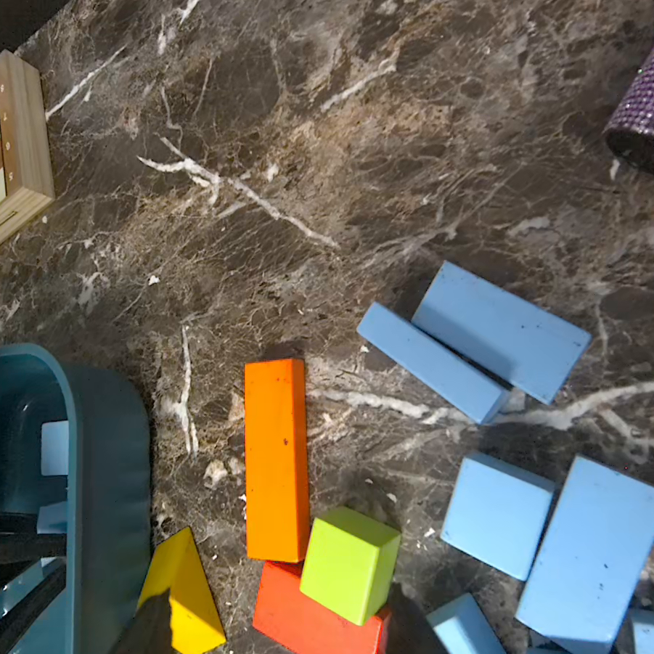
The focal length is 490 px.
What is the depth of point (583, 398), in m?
0.189
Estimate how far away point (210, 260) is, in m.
0.293
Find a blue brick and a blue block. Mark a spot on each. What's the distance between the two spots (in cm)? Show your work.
Blue brick: pixel (477, 395), depth ≈ 18.3 cm
Blue block: pixel (607, 519), depth ≈ 16.8 cm
Gap across the image ≈ 5.5 cm
Depth gap = 18.3 - 16.8 = 1.5 cm
Distance = √(gap across the image² + depth gap²) = √(5.5² + 1.5²) = 5.7 cm
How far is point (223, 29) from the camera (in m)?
0.312
